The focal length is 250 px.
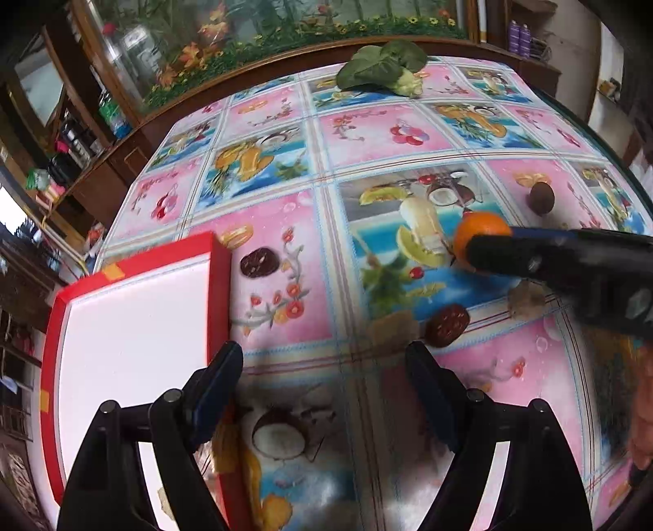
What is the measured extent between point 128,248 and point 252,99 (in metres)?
0.327

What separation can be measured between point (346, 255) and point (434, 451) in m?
0.130

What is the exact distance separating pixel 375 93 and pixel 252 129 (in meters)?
0.188

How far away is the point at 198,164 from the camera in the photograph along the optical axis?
0.936 feet

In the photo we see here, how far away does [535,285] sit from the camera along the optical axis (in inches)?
4.86

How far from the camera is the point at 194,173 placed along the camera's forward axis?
0.901ft

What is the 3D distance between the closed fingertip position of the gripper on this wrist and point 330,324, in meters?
0.016

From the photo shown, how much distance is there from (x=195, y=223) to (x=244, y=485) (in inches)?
8.70

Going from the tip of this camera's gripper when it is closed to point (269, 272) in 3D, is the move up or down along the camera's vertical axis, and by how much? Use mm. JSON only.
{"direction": "up", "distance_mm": 37}

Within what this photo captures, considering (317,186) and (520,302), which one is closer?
(520,302)

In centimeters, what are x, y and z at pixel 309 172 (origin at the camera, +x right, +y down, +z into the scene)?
(-1.3, -9.4, 21.6)

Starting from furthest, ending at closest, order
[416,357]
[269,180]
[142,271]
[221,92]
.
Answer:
[221,92] → [269,180] → [142,271] → [416,357]

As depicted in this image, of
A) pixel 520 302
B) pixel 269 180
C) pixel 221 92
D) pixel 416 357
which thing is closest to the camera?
pixel 416 357

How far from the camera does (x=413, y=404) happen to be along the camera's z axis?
0.111 meters

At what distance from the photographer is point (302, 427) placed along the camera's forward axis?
0.383 feet

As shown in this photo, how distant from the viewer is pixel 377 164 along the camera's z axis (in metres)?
0.204

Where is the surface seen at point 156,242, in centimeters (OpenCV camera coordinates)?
(-17.6, -3.5, 22.1)

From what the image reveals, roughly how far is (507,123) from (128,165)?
150.2cm

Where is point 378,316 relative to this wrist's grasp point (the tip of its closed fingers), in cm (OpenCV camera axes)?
(3.1, -1.2, 1.0)

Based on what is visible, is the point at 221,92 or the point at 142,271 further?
the point at 221,92

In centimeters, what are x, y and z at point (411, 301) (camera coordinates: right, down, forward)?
(5.1, 1.4, 14.0)

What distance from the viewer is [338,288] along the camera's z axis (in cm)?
15.4

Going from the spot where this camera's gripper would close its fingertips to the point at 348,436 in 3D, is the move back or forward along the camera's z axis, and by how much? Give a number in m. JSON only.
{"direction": "back", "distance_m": 0.020}

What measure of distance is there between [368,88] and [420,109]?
113 mm

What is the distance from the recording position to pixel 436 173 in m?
0.186

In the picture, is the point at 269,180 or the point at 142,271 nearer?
the point at 142,271

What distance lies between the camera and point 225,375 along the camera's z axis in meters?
0.092
